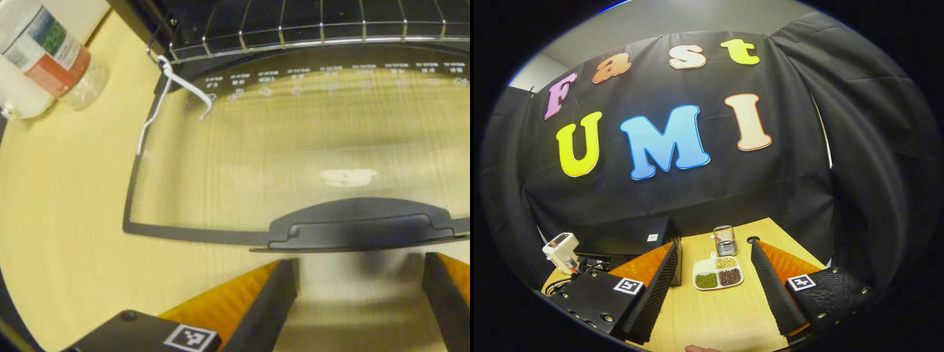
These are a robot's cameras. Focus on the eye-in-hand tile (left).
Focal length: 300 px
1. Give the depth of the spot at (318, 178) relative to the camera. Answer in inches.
Approximately 7.1in.
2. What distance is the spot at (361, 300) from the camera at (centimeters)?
Approximately 15.3cm.
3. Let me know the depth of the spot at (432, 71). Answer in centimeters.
Approximately 16.3cm.
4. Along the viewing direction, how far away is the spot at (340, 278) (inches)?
Approximately 6.4in.
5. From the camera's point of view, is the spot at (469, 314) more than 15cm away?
No.
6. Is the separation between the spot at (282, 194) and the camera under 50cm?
Yes.
